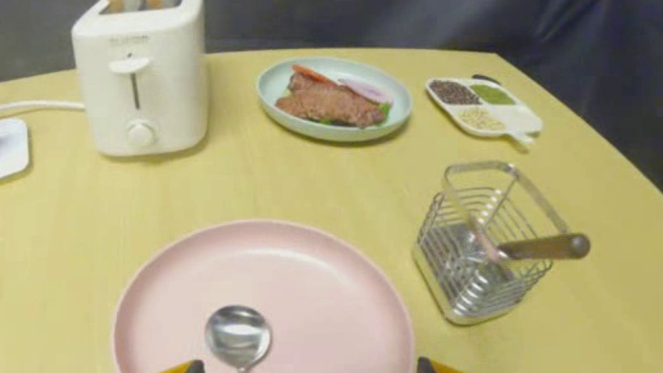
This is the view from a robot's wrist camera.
the surface at (244, 236) z-depth:
32.6 centimetres
the surface at (238, 327) z-depth:
26.9 centimetres
the surface at (544, 145) z-depth:
55.9 centimetres
the surface at (418, 139) z-depth:
51.6 centimetres
the surface at (637, 138) z-depth:
80.9 centimetres
